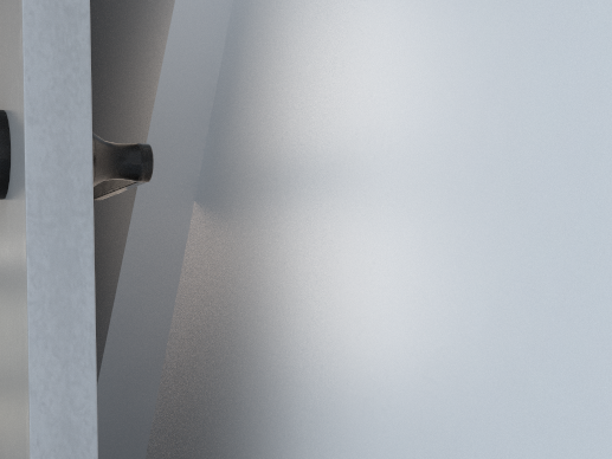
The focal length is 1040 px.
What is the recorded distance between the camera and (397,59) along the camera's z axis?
611 millimetres

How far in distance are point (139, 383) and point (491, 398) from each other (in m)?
0.60

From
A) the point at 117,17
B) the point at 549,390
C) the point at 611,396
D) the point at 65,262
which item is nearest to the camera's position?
the point at 611,396

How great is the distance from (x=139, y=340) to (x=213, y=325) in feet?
0.44

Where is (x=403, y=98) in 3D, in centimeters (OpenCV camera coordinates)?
(6, -8, 60)

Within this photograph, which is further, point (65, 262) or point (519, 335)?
point (65, 262)

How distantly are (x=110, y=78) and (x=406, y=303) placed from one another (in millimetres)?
492

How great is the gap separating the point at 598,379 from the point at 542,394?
0.04 metres

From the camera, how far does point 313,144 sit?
721mm

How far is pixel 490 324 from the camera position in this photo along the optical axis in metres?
0.51

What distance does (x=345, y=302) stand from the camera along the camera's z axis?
67cm

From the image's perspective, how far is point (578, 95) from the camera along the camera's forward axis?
0.45 meters

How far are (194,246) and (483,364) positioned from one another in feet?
1.58

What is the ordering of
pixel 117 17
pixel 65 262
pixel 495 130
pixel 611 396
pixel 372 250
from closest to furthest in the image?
pixel 611 396
pixel 495 130
pixel 372 250
pixel 65 262
pixel 117 17

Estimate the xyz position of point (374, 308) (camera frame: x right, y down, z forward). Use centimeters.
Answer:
(4, 5, 63)

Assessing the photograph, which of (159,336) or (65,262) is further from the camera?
(159,336)

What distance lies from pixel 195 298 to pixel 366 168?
351 millimetres

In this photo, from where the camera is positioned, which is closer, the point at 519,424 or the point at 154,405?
the point at 519,424

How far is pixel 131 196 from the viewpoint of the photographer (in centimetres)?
94

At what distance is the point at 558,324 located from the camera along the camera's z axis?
0.46 meters

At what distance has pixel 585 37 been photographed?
449mm

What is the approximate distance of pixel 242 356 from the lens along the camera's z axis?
2.77 ft

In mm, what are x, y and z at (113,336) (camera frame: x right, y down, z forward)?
(-176, 100, 1001)
